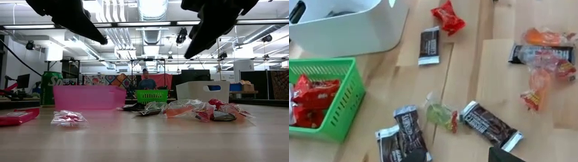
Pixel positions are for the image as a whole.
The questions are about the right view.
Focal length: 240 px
**Which is closer to the manipulator's fingertips, the candy @ (489, 125) or the basket @ (307, 97)?
(A) the basket (B) the candy**
B

